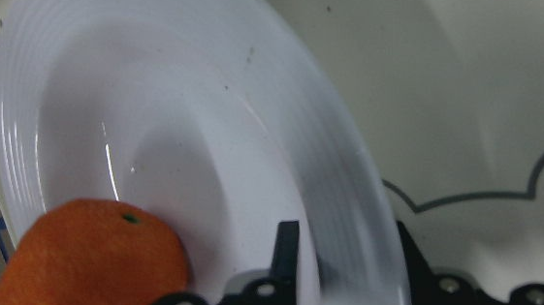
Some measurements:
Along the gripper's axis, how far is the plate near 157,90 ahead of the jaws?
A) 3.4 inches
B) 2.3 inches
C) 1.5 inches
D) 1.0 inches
C

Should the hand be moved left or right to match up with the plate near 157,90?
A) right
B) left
B

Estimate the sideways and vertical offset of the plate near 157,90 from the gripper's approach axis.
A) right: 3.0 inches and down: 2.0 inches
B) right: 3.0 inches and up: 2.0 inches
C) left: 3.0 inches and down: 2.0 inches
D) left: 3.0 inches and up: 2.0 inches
D

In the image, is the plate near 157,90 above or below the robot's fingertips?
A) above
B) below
A

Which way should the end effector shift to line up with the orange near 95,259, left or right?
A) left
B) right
A

